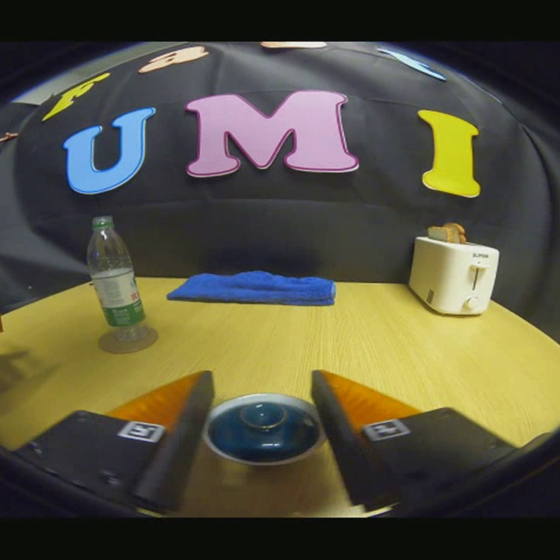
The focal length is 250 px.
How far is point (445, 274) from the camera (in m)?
0.386
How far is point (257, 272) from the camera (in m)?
0.624
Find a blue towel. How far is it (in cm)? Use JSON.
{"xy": [257, 286], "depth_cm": 56.3}
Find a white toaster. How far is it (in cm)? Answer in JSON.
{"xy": [455, 267], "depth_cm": 36.1}
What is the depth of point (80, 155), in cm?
47.0
